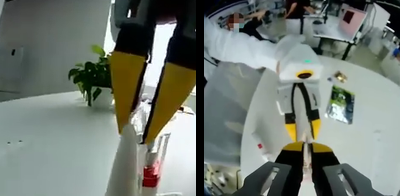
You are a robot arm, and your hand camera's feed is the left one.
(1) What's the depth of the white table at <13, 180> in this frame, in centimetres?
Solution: In camera coordinates, the white table at <13, 180> has a depth of 28.8cm.
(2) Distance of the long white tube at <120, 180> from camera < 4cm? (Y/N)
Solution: N.
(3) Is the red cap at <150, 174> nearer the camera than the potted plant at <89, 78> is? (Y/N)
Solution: Y.
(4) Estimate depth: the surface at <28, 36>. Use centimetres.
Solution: The z-distance from the camera to the surface at <28, 36> is 304.0cm.
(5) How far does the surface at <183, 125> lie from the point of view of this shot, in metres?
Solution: Seen from the camera, the surface at <183, 125> lies at a depth of 0.884m.
